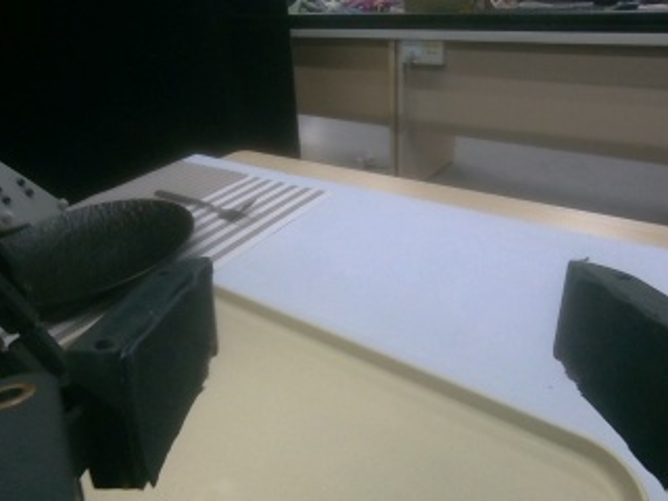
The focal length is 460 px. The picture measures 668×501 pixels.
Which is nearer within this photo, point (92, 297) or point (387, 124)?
point (92, 297)

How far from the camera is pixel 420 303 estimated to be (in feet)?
1.27

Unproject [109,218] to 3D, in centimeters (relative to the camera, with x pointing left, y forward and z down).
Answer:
(25.8, 52.8, -3.7)

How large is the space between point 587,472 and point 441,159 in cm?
166.2

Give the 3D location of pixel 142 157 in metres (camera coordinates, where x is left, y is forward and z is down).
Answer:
(0.321, 0.770, -0.157)

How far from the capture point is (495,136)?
1619 mm

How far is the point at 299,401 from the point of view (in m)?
0.30

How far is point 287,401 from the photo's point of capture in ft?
0.98

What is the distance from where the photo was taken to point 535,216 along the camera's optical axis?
53.0cm

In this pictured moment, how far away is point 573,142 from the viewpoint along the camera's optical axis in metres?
1.51

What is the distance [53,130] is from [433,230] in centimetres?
54.7

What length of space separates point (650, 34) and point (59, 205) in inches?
59.98

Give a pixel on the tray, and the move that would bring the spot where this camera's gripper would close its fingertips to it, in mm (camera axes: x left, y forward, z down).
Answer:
(351,418), offset (0, 172, 99)

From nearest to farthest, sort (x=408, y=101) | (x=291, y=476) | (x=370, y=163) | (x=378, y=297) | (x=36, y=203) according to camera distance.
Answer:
1. (x=291, y=476)
2. (x=36, y=203)
3. (x=378, y=297)
4. (x=408, y=101)
5. (x=370, y=163)

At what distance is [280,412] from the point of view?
0.959 ft

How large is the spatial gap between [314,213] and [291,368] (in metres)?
0.26

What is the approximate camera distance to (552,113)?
149.3cm
